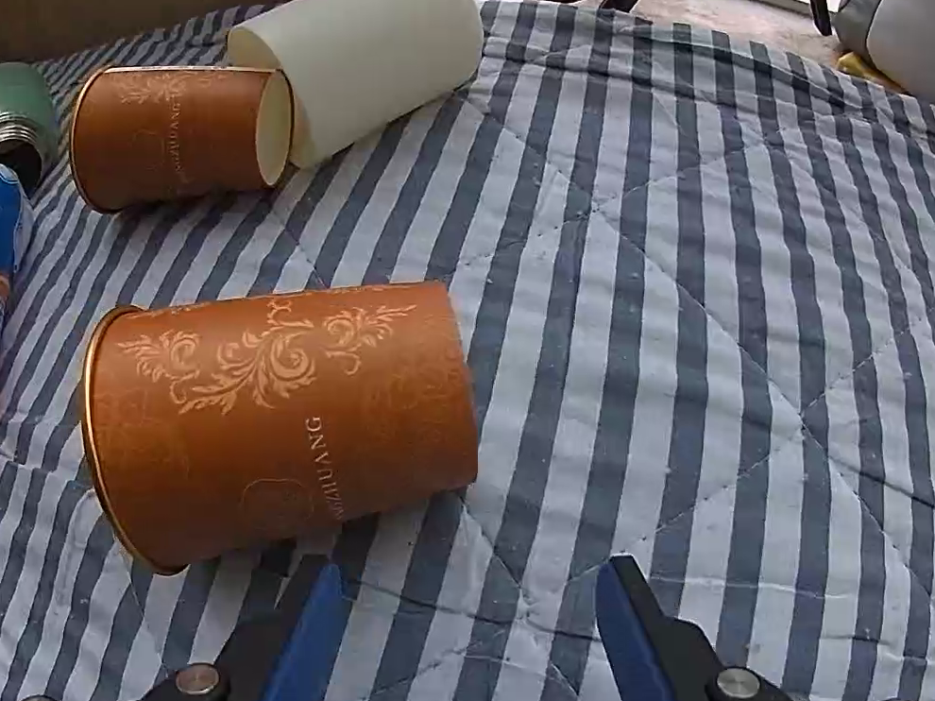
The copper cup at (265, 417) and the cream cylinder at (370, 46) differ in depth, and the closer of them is the copper cup.
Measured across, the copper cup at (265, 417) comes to 5.6 cm.
